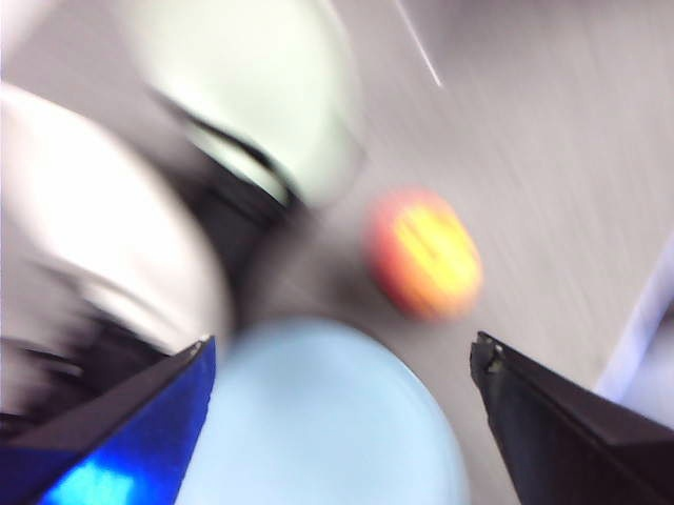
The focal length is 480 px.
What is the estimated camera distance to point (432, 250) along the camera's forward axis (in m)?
0.332

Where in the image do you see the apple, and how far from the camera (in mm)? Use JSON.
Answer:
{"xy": [423, 254], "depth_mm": 333}

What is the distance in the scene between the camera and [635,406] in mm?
306

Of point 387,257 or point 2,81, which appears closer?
point 387,257

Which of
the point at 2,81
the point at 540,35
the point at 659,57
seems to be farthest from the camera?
the point at 2,81

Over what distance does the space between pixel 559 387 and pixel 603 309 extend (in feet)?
0.978

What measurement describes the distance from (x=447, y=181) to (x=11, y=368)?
1.413 ft

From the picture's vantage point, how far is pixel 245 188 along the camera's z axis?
1.344 ft

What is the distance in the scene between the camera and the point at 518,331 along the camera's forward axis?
34.5 centimetres

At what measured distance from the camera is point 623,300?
33.6 centimetres

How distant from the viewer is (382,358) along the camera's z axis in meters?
0.361

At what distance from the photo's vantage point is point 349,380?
14.14 inches

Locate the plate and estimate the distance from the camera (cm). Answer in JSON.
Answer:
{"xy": [328, 422], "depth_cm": 34.9}

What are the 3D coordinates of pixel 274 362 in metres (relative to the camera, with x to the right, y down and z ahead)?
(-0.056, 0.087, 0.380)

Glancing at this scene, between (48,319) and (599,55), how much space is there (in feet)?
1.809

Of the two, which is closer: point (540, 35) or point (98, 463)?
point (98, 463)

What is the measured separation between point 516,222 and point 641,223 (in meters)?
0.086

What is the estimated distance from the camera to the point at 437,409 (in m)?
0.338

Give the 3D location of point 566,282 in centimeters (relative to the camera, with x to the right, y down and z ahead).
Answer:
(16.1, 2.1, 35.1)
